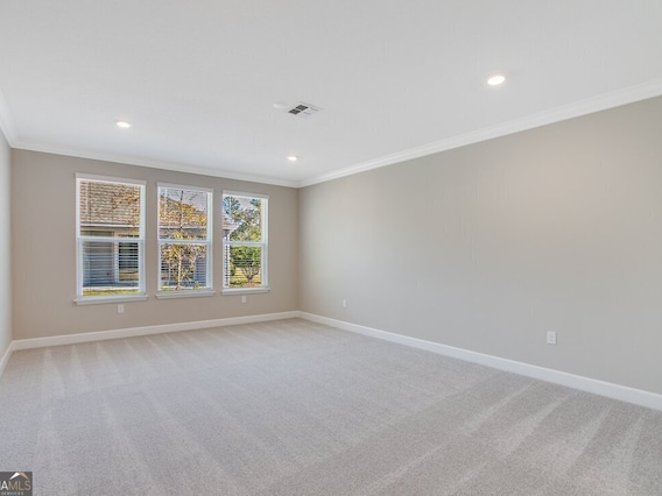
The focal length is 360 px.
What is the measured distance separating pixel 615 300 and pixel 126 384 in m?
4.37

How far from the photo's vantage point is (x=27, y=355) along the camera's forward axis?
13.6ft

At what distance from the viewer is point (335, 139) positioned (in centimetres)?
422

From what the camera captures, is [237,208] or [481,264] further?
[237,208]

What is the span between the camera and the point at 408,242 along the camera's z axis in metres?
4.77

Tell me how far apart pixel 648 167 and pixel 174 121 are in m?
4.26

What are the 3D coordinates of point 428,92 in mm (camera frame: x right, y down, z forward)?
(809, -1297, 2995)

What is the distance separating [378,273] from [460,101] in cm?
265

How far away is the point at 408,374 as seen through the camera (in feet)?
11.9

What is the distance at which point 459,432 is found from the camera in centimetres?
245

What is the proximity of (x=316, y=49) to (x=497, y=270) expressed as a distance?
2.85 m

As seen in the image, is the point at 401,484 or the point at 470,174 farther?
the point at 470,174

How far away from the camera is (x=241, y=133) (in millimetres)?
4010

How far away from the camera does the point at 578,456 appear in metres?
2.15

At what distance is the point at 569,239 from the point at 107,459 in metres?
3.93

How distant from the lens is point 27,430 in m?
2.46

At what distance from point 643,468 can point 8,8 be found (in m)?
4.39

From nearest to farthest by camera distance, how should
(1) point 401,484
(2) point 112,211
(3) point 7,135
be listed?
(1) point 401,484
(3) point 7,135
(2) point 112,211

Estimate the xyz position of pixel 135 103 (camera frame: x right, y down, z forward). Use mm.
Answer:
(-1745, -1298, 3221)

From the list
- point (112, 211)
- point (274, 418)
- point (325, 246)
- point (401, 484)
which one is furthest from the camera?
point (325, 246)

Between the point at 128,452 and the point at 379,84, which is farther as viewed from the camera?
the point at 379,84

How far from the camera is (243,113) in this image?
11.3ft

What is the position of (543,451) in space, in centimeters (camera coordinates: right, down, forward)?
(131, 125, 222)
